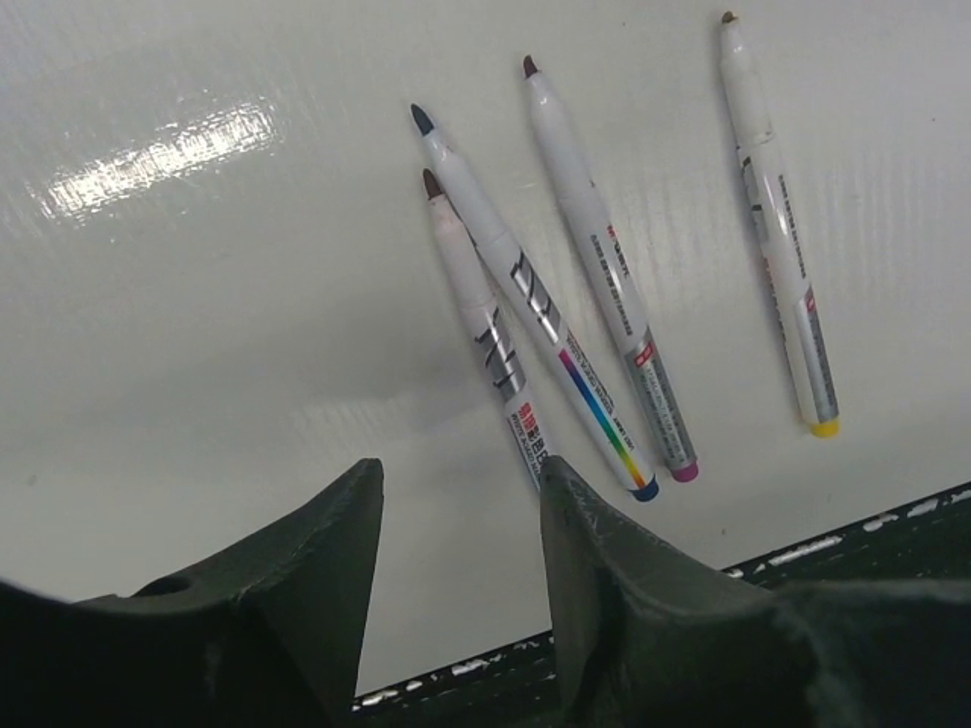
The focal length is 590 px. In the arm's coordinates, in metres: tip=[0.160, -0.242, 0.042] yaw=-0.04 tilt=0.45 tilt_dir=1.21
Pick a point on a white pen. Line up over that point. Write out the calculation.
White pen: at (769, 196)
Where the gripper would land: (449, 413)
Gap right in the image: about 0.085 m
Gap up in the image: about 0.063 m
Image right, in the arm's axes = (cos(yaw), sin(yaw)) = (cos(-0.04), sin(-0.04)) = (0.999, -0.040)
Image up, in the arm's axes = (-sin(yaw), cos(yaw)) = (0.040, 0.999)
Move = gap right * image right + gap up * image up = 0.085 * (0.999, -0.040) + 0.063 * (0.040, 0.999) = (0.087, 0.060) m
New position = tip + move = (0.160, -0.242) + (0.087, 0.060) = (0.247, -0.182) m
Distance to move = sqrt(0.087^2 + 0.060^2) = 0.106 m
Lined up before moving (within 0.02 m)? 0.106 >= 0.02, so no
